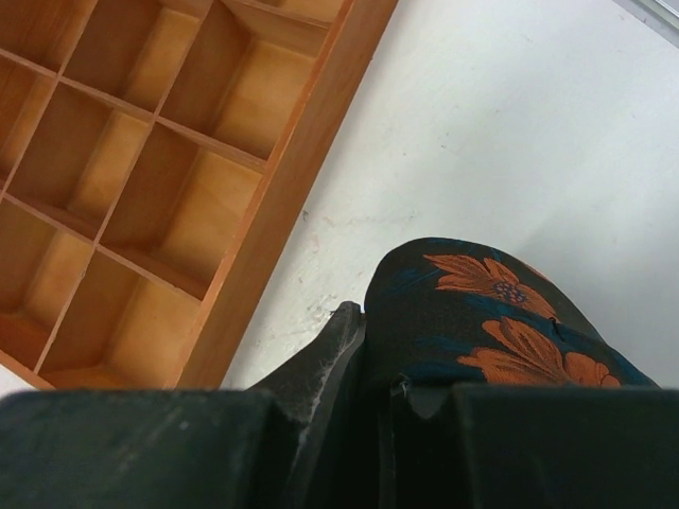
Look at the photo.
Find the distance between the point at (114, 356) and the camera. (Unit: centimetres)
31.9 centimetres
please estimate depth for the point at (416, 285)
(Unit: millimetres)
133 millimetres
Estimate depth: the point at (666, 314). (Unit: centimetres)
22.2 centimetres
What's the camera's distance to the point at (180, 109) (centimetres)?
29.2 centimetres
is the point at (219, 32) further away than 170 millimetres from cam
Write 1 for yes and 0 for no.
1
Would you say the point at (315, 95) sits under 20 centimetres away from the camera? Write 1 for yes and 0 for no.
0
